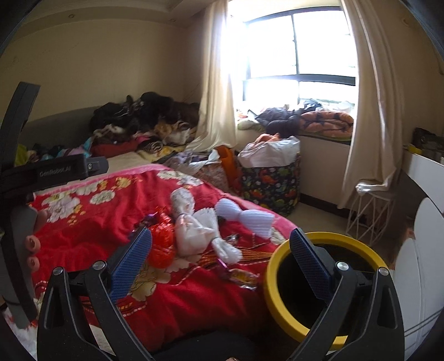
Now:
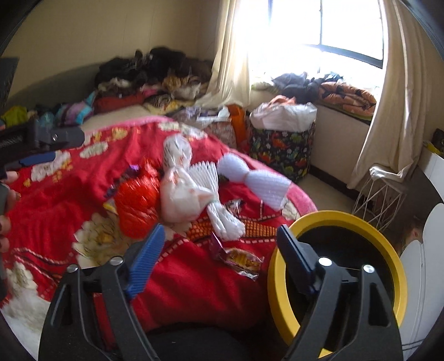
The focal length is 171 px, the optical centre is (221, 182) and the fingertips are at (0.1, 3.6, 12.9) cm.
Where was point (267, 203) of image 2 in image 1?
[258, 234]
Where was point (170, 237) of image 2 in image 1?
[186, 266]
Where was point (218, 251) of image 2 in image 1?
[223, 271]
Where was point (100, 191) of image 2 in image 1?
[120, 234]
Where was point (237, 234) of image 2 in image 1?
[236, 258]
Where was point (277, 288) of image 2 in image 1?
[273, 297]
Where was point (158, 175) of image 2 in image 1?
[172, 221]
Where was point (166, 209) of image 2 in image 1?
[181, 246]
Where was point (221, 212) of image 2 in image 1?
[223, 244]
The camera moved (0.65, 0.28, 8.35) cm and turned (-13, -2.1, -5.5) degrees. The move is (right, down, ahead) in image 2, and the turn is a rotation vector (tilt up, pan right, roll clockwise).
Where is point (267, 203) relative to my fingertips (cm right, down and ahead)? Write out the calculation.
Same point in image 1: (258, 234)
Lens distortion: small
Corrected for the turn = (258, 234) rotated by (13, 2.1, 5.5) degrees = (260, 197)
Disparity in x = 260 - 267 = -7 px, too small to triangulate
Depth by eye ≈ 28.7 cm
Right of the camera ≈ 8.1 cm
Down from the camera ≈ 3.8 cm
Offset = (right, down, depth) - fingertips = (8.1, 3.8, 28.7) - (0.1, 3.6, 12.9) = (8.0, 0.2, 15.8) cm
Between the fingers? no
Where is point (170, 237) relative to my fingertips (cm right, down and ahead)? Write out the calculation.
Same point in image 1: (186, 266)
Lens distortion: noticeable, but triangulation still works here
Corrected for the turn = (186, 266) rotated by (13, 2.1, 5.5) degrees = (189, 219)
Disparity in x = 189 - 170 = 19 px
Pixels from centre = 189 - 221 = -32 px
Depth = (focal length × move right - pixels from centre × move ahead) / disparity = (171 × 0.65 - (-32) × 8.35) / 19 = (111.15 - (-267.2)) / 19 = 378.35 / 19 = 19.9 cm
Right of the camera ≈ -6.3 cm
Down from the camera ≈ 7.0 cm
Offset = (right, down, depth) - fingertips = (-6.3, 7.0, 19.9) - (0.1, 3.6, 12.9) = (-6.4, 3.4, 7.0) cm
Between the fingers? no
